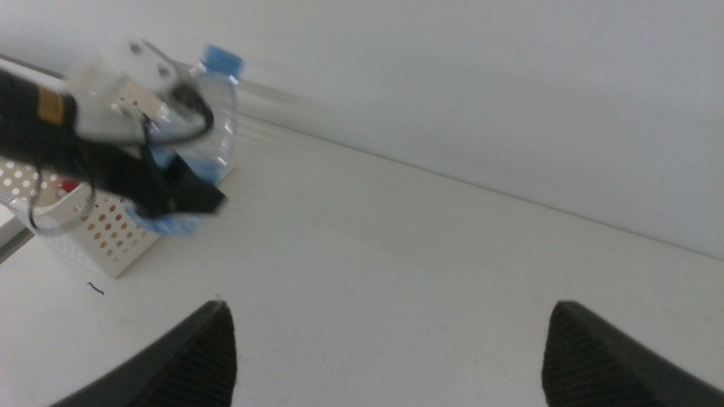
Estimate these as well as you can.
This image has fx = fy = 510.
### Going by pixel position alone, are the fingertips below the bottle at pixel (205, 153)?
yes

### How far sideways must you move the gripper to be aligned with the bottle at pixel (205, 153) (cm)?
13.6cm left

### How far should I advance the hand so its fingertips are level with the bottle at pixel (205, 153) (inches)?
~12.0in

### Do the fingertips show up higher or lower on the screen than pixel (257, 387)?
higher

